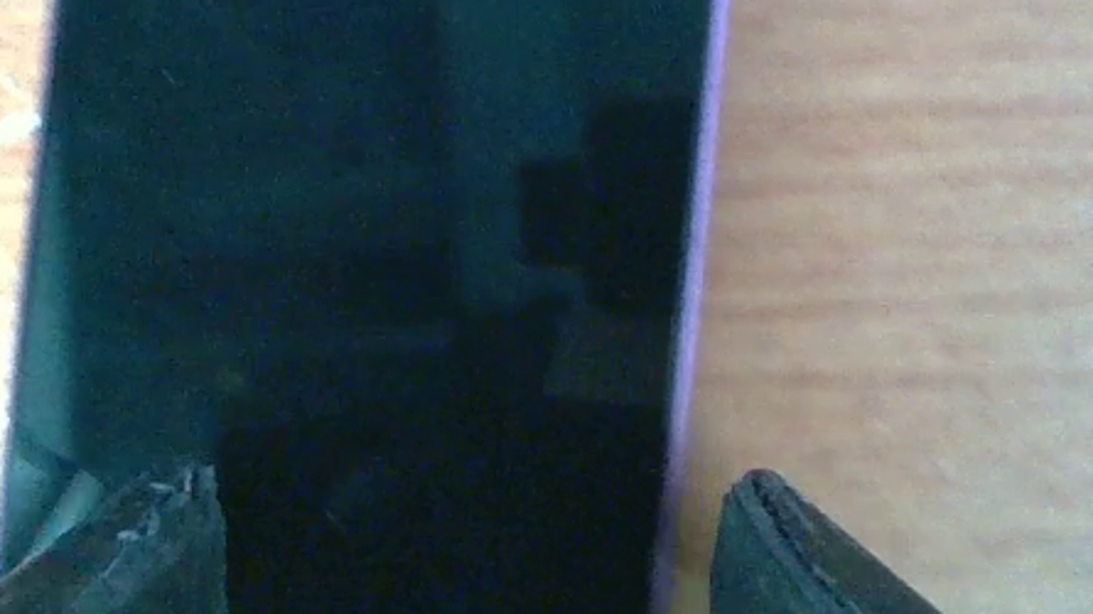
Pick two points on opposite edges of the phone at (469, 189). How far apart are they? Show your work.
Real span ≈ 6.9 cm
Endpoints: (42, 147), (702, 213)
Span in pixels = √((702 − 42)² + (213 − 147)²) = 663 px
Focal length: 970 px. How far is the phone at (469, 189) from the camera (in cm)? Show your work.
Depth = focal length × real span ÷ span in pixels = 970 × 6.9 ÷ 663 = 10.1 cm
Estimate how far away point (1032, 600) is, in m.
0.09
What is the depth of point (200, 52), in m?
0.10
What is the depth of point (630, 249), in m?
0.09
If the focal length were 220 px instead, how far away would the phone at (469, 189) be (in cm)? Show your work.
Depth = focal length × real span ÷ span in pixels = 220 × 6.9 ÷ 663 = 2.3 cm
